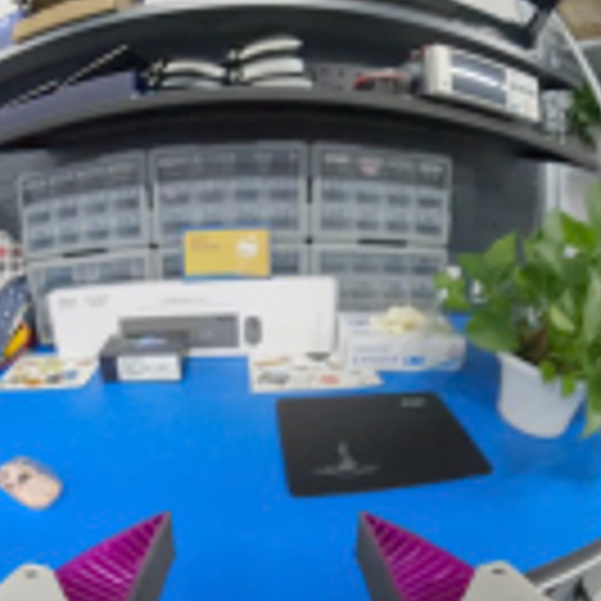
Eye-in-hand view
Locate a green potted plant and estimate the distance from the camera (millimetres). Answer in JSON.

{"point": [585, 314], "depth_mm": 333}

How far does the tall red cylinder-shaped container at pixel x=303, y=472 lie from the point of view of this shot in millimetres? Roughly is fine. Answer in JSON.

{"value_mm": null}

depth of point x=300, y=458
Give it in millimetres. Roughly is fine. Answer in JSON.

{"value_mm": 440}

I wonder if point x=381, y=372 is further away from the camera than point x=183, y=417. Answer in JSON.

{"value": true}

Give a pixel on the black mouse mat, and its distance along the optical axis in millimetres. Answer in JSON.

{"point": [377, 440], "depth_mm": 478}

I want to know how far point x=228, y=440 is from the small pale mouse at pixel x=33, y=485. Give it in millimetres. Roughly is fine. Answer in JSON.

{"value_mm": 253}

